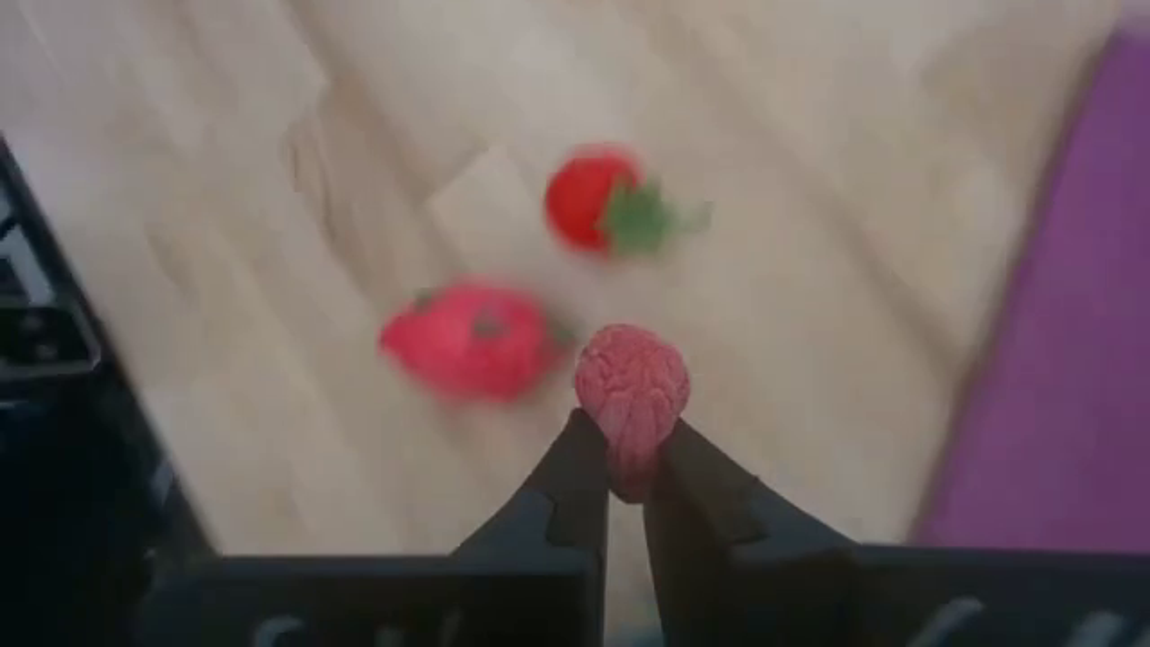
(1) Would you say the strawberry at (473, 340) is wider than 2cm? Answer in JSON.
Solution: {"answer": true}
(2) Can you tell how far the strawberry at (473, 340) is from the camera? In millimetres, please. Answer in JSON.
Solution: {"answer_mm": 210}
